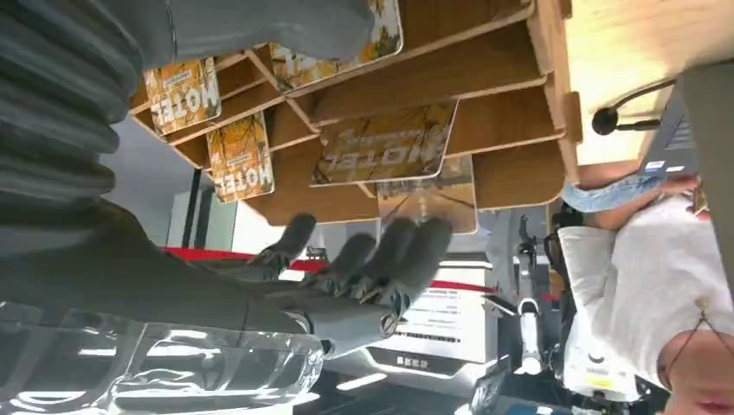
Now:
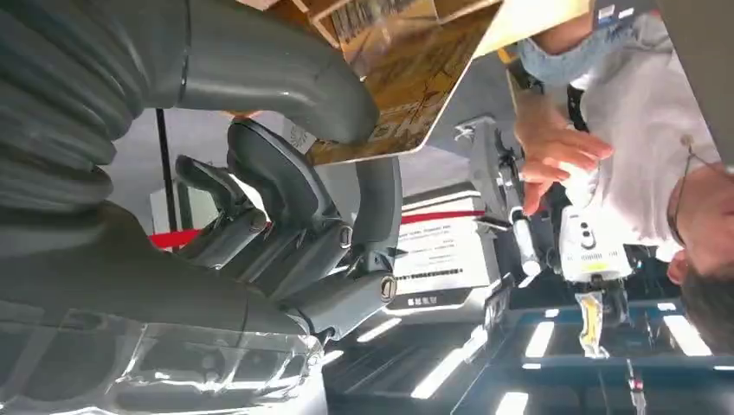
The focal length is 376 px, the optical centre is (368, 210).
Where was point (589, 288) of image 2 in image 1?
[588, 403]
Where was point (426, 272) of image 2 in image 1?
[422, 333]
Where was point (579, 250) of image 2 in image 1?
[585, 361]
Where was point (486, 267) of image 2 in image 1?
[484, 344]
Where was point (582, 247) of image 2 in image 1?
[589, 359]
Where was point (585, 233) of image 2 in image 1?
[595, 346]
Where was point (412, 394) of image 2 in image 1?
out of view
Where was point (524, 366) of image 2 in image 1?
out of view
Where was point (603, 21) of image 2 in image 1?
[650, 170]
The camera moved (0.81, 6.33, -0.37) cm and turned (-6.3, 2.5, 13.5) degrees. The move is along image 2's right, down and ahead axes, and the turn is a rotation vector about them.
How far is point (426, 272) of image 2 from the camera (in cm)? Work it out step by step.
Match in image 1: (422, 333)
Lens distortion: small
Corrected for the turn = (422, 333) rotated by (6.3, -2.5, -13.5) degrees = (426, 275)
Disparity in y = 275 − 272 = 3 px, too small to triangulate
Estimated depth ≈ 659.9 cm
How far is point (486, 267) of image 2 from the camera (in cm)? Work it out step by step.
Match in image 1: (484, 344)
Lens distortion: small
Corrected for the turn = (484, 344) rotated by (6.3, -2.5, -13.5) degrees = (485, 271)
Disparity in y = 271 − 267 = 4 px, too small to triangulate
Estimated depth ≈ 601.5 cm
